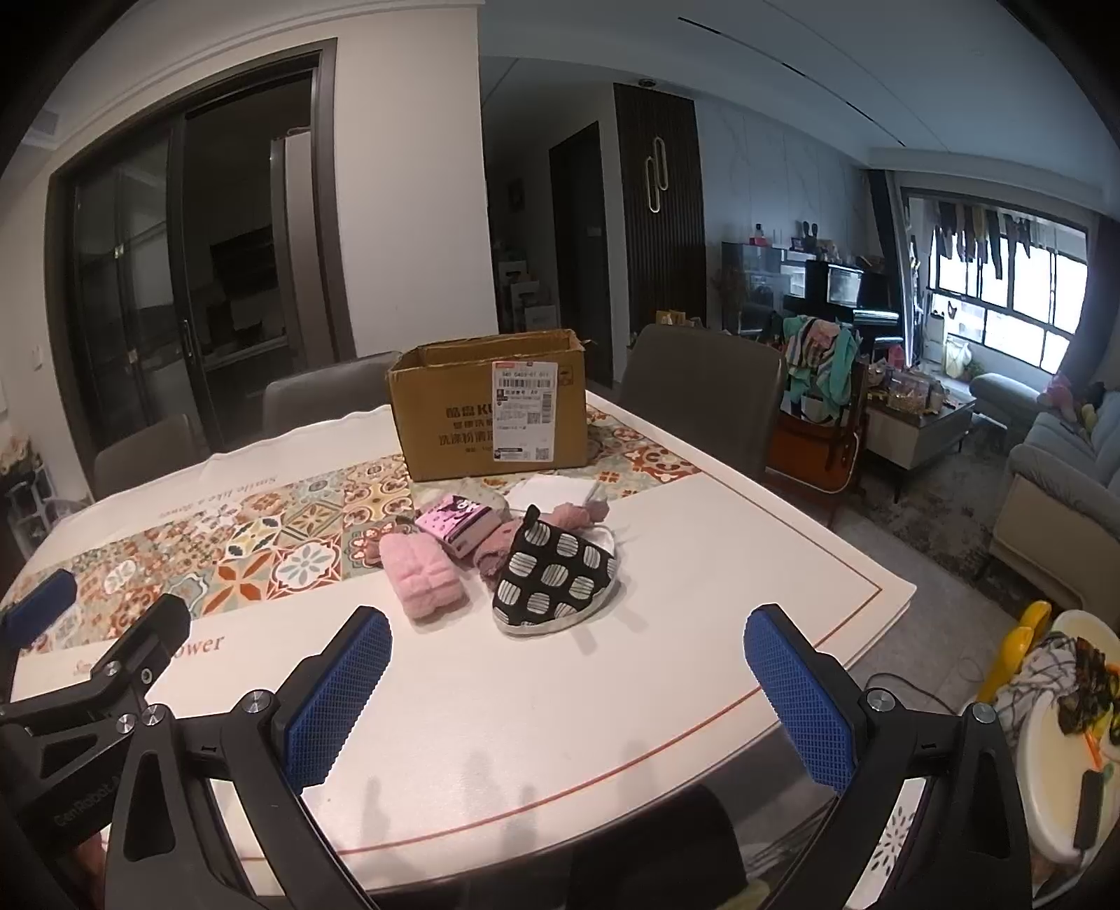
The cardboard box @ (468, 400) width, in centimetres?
~22.5 centimetres.
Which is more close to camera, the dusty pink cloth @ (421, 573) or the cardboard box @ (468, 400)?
The dusty pink cloth.
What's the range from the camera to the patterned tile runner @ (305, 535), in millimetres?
~437 millimetres.
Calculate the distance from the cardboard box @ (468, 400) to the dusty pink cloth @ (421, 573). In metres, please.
~0.232 metres.
